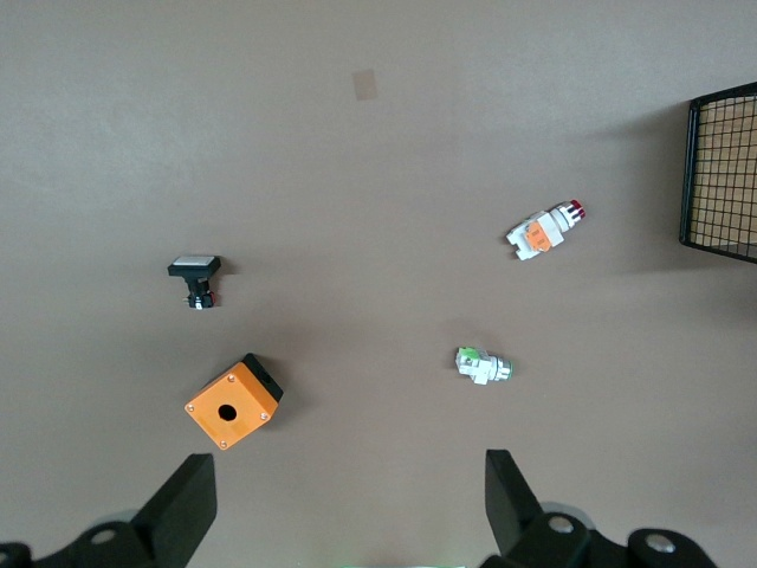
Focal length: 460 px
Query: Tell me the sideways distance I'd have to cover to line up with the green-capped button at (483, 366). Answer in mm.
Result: 127 mm right
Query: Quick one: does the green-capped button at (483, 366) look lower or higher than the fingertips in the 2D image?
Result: higher
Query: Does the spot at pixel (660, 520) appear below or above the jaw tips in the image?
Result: below
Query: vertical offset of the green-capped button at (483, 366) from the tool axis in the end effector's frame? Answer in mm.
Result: 59 mm down
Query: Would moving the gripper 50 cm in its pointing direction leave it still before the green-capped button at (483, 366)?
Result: no
